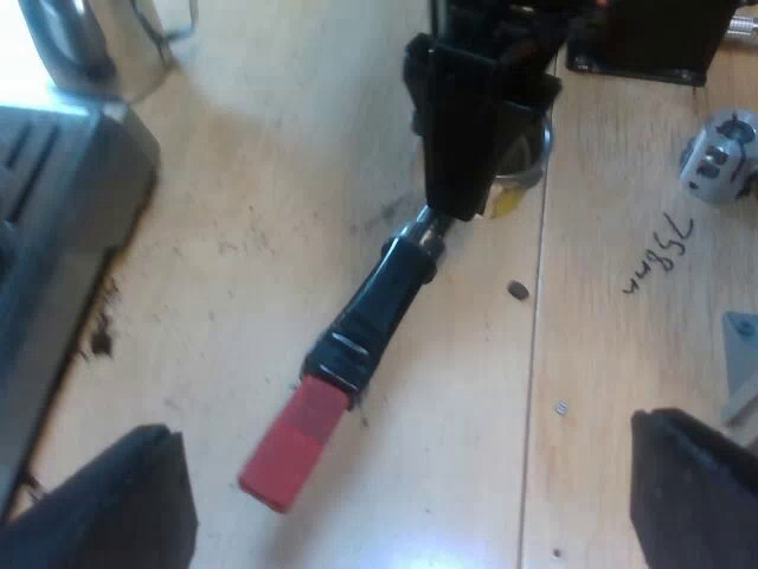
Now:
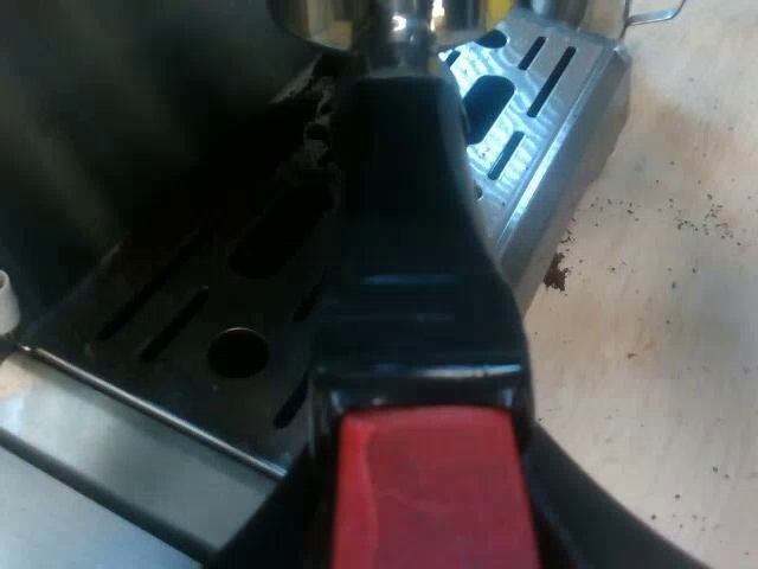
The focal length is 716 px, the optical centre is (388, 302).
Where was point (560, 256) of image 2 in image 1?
[108, 319]
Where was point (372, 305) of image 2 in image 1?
moved
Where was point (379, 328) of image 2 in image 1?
moved
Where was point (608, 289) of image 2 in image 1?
[151, 340]
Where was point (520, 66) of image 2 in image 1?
[7, 164]
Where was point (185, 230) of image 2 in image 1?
out of view
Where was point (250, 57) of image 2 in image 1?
out of view
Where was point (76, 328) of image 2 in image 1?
out of view
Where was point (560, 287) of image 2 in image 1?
[108, 352]
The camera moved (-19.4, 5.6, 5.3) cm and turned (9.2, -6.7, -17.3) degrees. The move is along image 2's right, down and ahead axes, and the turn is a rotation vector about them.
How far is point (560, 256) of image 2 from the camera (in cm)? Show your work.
Same point in image 1: (108, 319)
Lens distortion: small
With the camera's turn undone = (108, 319) rotated by (-9.2, 6.7, 17.3) degrees = (188, 361)
Shift in x = 188 - 560 = -372 px
Pixels from centre = 188 - 388 = -200 px
Depth = (focal length * move right - pixels from centre * move ahead) / shift = (716 * (-19.4) - (-200) * 5.3) / (-372) = (-13890.4 - (-1060)) / (-372) = -12830.4 / (-372) = 34.5 cm
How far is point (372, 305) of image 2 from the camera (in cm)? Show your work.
Same point in image 1: it moved, so can't triangulate
Estimated depth: about 8.7 cm
